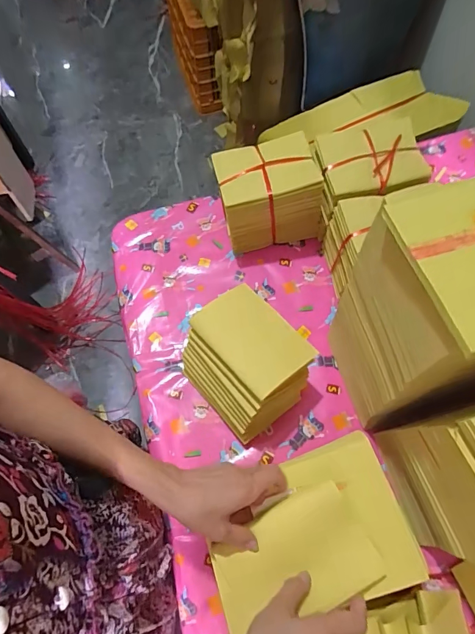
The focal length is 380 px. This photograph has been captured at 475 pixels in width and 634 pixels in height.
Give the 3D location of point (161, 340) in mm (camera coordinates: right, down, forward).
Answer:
(-134, 42, 666)

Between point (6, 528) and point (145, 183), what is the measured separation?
67.01 inches

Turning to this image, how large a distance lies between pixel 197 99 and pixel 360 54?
86.4 cm

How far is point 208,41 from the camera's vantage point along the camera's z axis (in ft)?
5.11

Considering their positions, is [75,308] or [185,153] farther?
[185,153]

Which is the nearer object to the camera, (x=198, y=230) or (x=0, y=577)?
(x=0, y=577)

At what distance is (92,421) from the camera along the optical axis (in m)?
0.38

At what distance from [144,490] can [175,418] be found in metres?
0.24

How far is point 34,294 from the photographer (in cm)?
146.4

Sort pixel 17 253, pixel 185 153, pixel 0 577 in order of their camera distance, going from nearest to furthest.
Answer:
pixel 0 577 < pixel 17 253 < pixel 185 153

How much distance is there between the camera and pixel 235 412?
544 mm

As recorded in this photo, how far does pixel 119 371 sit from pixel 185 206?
0.88m

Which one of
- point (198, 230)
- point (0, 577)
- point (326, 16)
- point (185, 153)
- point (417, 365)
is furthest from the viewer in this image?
point (185, 153)

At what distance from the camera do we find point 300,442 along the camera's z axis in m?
0.59

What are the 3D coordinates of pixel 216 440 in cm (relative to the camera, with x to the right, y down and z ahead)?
(-3.4, 19.6, 59.8)

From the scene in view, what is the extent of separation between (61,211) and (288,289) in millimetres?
1397

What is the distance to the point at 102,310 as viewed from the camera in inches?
59.10

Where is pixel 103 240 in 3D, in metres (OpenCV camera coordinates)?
(-0.567, -0.322, 1.631)

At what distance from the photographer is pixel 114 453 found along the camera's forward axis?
0.37 meters

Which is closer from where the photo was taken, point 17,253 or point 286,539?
point 286,539

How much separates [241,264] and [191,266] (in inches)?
3.62

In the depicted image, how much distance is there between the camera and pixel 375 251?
0.42m

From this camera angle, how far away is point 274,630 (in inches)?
13.49
